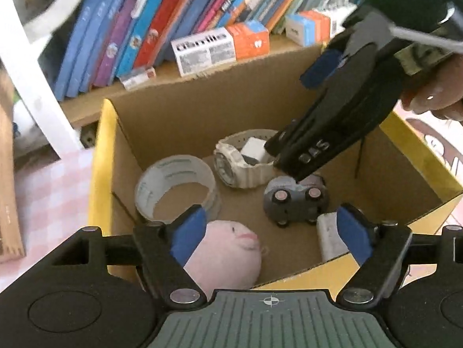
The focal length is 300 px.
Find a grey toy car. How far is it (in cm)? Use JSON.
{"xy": [297, 201], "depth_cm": 25.6}
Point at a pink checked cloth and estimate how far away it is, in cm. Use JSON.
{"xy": [54, 181], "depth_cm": 33.4}
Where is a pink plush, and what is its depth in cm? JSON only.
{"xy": [224, 254], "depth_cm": 20.8}
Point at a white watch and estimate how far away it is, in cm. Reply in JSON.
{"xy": [232, 165], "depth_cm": 28.7}
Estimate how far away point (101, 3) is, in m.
0.345
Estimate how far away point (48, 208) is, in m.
0.301
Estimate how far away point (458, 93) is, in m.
0.118
